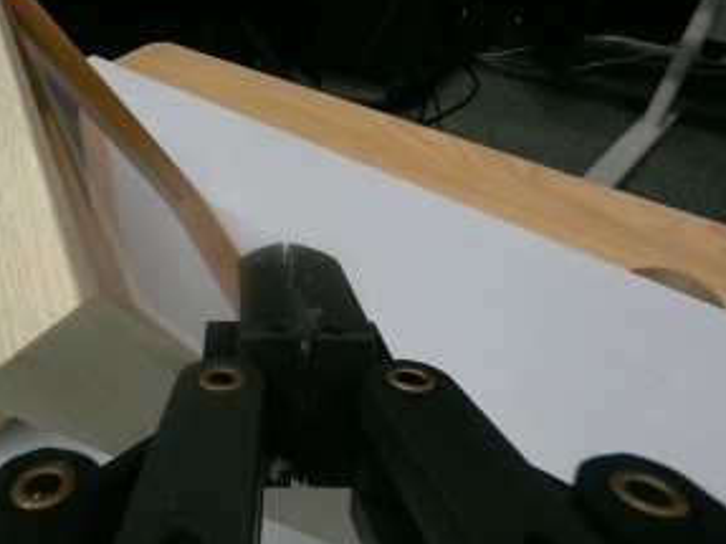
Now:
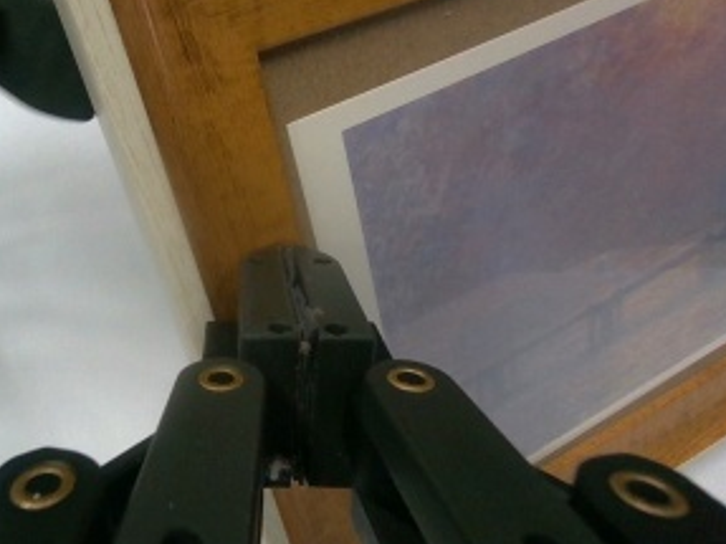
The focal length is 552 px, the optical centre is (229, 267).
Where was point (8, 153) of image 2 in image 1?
out of view
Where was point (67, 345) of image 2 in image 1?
out of view
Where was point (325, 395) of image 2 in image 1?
on the gripper
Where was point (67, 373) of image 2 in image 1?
out of view
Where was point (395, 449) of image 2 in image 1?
on the gripper
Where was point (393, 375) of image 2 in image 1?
on the gripper
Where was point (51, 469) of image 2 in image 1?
on the gripper
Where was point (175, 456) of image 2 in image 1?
on the gripper
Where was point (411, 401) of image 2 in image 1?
on the gripper
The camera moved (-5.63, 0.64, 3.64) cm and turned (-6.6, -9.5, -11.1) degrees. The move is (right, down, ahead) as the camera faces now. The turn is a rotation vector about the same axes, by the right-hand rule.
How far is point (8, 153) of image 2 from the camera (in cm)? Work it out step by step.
Match in image 1: out of view, so can't triangulate
Estimated depth ≈ 35.0 cm
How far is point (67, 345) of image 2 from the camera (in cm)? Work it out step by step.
Match in image 1: out of view, so can't triangulate
Estimated depth ≈ 25.1 cm
